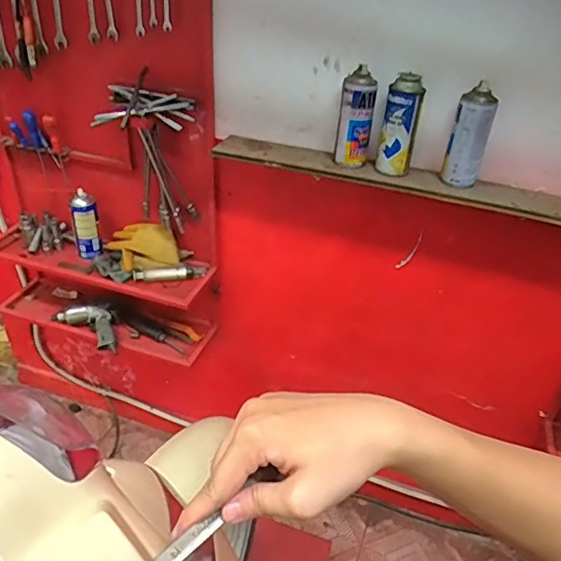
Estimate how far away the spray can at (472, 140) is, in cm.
100.4
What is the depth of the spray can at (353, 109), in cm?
103.5
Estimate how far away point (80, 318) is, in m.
1.413
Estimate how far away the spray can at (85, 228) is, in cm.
135.6
